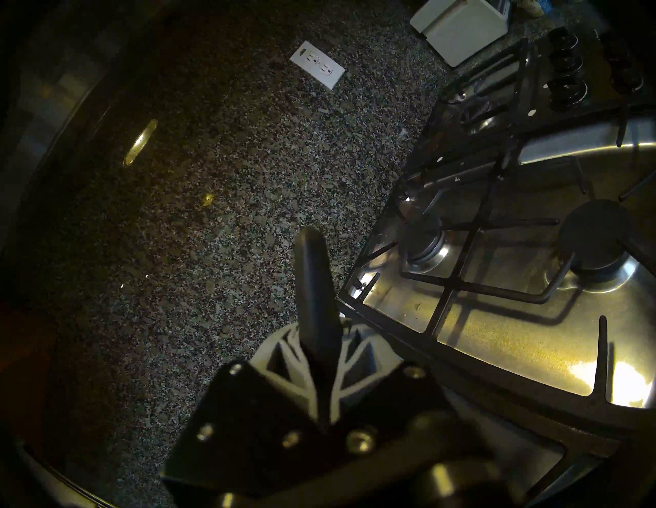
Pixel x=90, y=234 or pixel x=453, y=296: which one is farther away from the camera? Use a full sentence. Of pixel x=90, y=234 and pixel x=453, y=296, the more distant from the viewpoint is pixel x=90, y=234.
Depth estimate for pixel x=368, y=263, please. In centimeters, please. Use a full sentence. Pixel x=368, y=263 is at a depth of 46.5 cm.
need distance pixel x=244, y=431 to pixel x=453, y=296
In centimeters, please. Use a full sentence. Measured point to point, pixel x=244, y=431 and pixel x=453, y=296 are 25.7 cm apart.
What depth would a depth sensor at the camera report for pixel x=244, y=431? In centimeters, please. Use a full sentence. Pixel x=244, y=431 is at a depth of 5.6 cm.
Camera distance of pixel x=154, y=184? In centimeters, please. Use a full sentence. From where the picture was taken, pixel x=154, y=184 is about 41.9 cm away.
